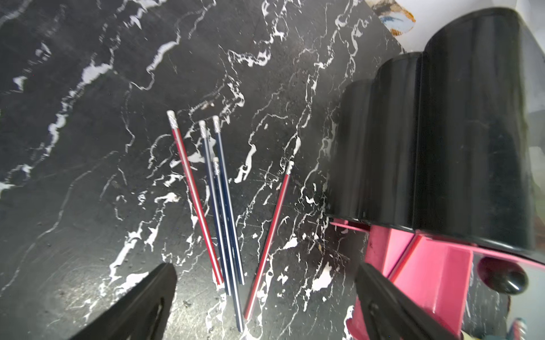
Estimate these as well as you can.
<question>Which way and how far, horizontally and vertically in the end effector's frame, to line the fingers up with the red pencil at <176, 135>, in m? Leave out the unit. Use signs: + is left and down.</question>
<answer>+0.097, -0.023</answer>
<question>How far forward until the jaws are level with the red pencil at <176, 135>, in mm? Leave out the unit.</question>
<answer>136</answer>
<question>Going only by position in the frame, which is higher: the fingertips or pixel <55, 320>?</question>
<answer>the fingertips</answer>
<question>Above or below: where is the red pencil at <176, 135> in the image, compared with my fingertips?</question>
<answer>above</answer>
